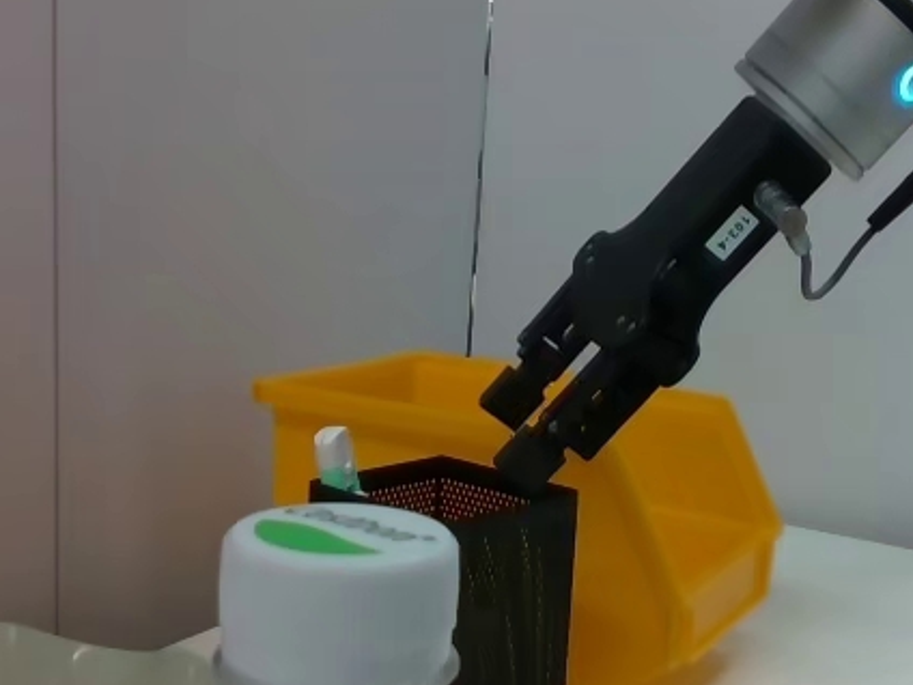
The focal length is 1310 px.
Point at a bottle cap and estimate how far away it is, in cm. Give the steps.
Position in the image: (334, 593)
Edge pixels: (220, 598), (455, 598)
Size in pixels = 455 − 220 = 235 px
Actual size ≈ 3.0 cm
Distance = focal length × actual size / size in pixels = 1310 × 3.0 / 235 = 16.7 cm
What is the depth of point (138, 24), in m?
0.600
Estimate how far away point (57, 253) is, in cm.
57.3
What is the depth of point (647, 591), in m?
0.530
